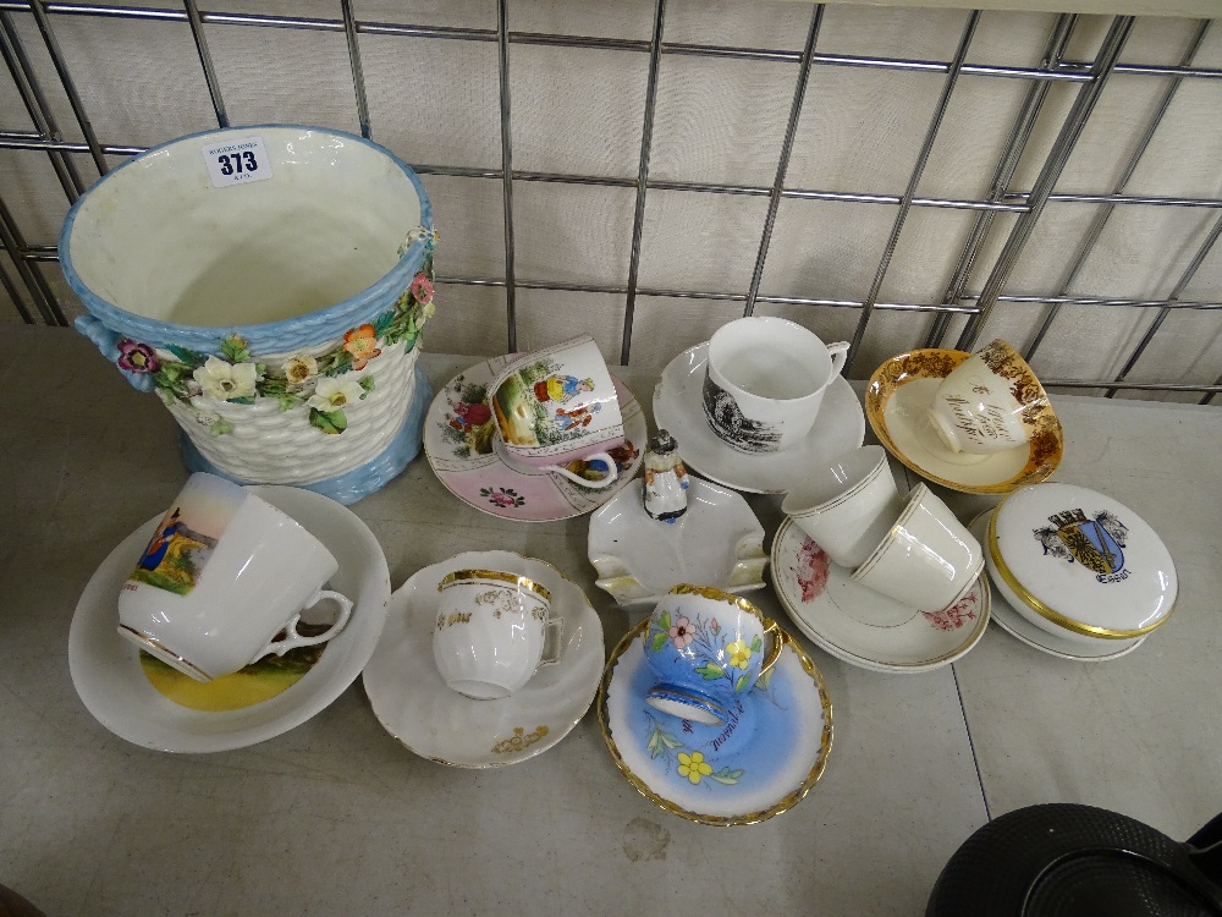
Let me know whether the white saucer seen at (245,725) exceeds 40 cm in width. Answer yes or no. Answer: no
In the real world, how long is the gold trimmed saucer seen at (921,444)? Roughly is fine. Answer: 12 cm
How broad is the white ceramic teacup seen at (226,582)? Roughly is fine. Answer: 9 cm
